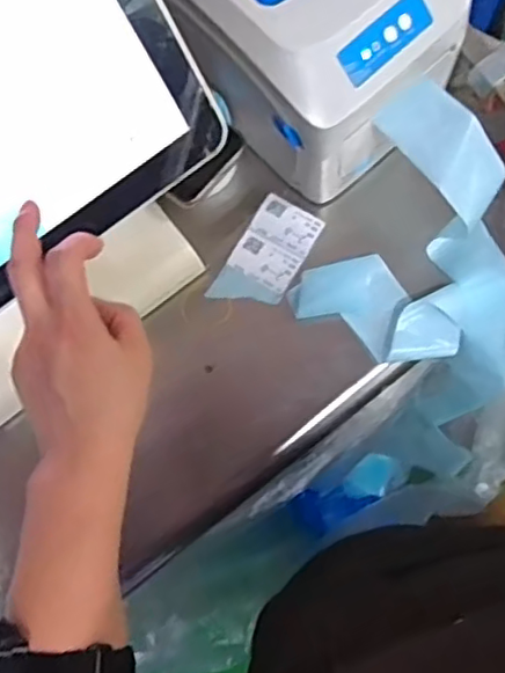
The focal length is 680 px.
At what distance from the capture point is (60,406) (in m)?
0.39

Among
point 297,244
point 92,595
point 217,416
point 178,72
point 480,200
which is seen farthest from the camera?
point 217,416

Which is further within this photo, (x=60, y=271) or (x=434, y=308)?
(x=434, y=308)

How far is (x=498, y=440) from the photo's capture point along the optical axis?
762 mm

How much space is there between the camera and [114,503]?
0.39 metres

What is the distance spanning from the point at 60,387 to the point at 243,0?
0.30 metres

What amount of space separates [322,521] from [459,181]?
0.57m

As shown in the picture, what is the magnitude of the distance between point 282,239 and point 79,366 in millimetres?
287

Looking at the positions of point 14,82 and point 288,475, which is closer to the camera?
point 14,82

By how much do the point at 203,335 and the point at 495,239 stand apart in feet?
0.97

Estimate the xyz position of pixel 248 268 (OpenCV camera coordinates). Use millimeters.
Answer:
(-3, -62, 623)

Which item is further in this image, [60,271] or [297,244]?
[297,244]

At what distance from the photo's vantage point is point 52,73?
42.5cm

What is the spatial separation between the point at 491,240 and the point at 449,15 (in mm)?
190

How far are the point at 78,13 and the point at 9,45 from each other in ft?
0.14

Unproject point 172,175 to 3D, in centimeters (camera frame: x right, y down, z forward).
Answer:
(-5.6, -11.4, 49.2)

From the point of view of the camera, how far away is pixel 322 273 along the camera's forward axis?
0.60 meters

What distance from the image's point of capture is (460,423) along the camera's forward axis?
2.718 feet

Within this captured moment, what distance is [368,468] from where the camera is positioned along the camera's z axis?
1.13 meters

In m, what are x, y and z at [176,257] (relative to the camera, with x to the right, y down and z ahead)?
(-0.064, -0.067, 0.593)

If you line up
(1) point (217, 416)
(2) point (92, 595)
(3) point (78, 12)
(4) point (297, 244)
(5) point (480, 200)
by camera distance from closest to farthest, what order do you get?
1. (2) point (92, 595)
2. (3) point (78, 12)
3. (5) point (480, 200)
4. (4) point (297, 244)
5. (1) point (217, 416)

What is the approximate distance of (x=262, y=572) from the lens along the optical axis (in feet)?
2.92

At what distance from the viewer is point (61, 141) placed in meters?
0.45
